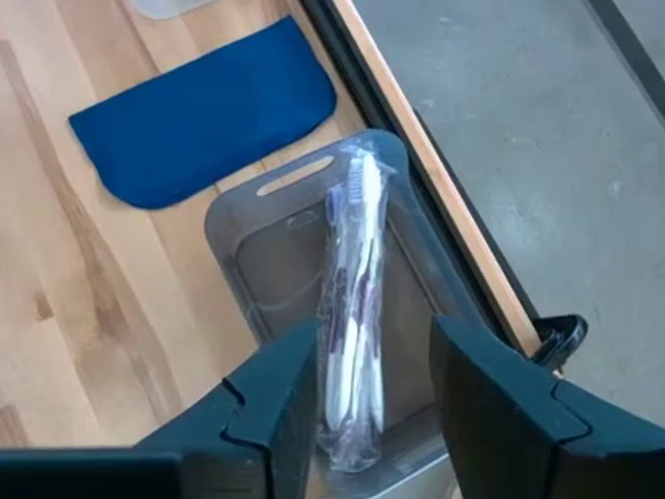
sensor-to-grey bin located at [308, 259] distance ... 389 mm
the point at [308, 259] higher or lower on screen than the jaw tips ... higher
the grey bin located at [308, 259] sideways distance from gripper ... left: 31 mm
